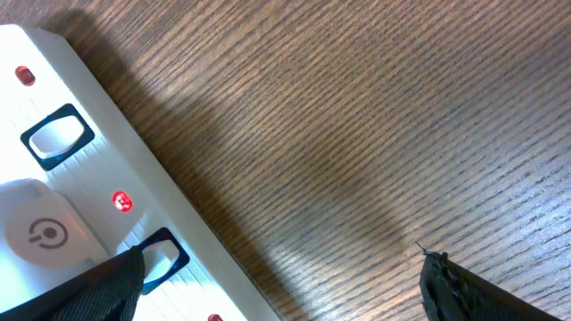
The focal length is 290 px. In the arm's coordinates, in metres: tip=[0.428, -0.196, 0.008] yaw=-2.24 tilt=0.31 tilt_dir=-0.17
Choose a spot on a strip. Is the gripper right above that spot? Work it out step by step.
Strip: at (81, 188)
Going straight down, the gripper lands at: (290, 240)
Gap right in the picture ≈ -0.070 m
Gap up in the picture ≈ 0.024 m
Picture right, in the arm's axes = (cos(yaw), sin(yaw)) = (cos(-2.24), sin(-2.24)) = (-0.620, -0.784)
Picture up, in the arm's axes = (-sin(yaw), cos(yaw)) = (0.784, -0.620)
Move = gap right × picture right + gap up × picture up = -0.070 × (-0.620, -0.784) + 0.024 × (0.784, -0.620) = (0.062, 0.040) m
Goal = tip + move = (0.428, -0.196) + (0.062, 0.040) = (0.490, -0.156) m
Length of the move = √(0.062² + 0.040²) = 0.074 m
Lined up (within 0.02 m)? 0.074 ≥ 0.02, so no
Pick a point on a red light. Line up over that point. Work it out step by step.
Red light: at (121, 202)
Going straight down, the gripper lands at: (290, 240)
Gap right in the picture ≈ -0.057 m
Gap up in the picture ≈ 0.019 m
Picture right, in the arm's axes = (cos(yaw), sin(yaw)) = (cos(-2.24), sin(-2.24)) = (-0.620, -0.784)
Picture up, in the arm's axes = (-sin(yaw), cos(yaw)) = (0.784, -0.620)
Move = gap right × picture right + gap up × picture up = -0.057 × (-0.620, -0.784) + 0.019 × (0.784, -0.620) = (0.050, 0.033) m
Goal = tip + move = (0.428, -0.196) + (0.050, 0.033) = (0.478, -0.163) m
Length of the move = √(0.050² + 0.033²) = 0.060 m
Lined up to begin with (within 0.02 m)? 0.060 ≥ 0.02, so no
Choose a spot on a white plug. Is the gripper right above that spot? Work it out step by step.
White plug: at (40, 234)
Going straight down, the gripper lands at: (290, 240)
Gap right in the picture ≈ -0.061 m
Gap up in the picture ≈ 0.018 m
Picture right, in the arm's axes = (cos(yaw), sin(yaw)) = (cos(-2.24), sin(-2.24)) = (-0.620, -0.784)
Picture up, in the arm's axes = (-sin(yaw), cos(yaw)) = (0.784, -0.620)
Move = gap right × picture right + gap up × picture up = -0.061 × (-0.620, -0.784) + 0.018 × (0.784, -0.620) = (0.052, 0.037) m
Goal = tip + move = (0.428, -0.196) + (0.052, 0.037) = (0.480, -0.159) m
Length of the move = √(0.052² + 0.037²) = 0.064 m
Lined up (within 0.02 m)? 0.064 ≥ 0.02, so no
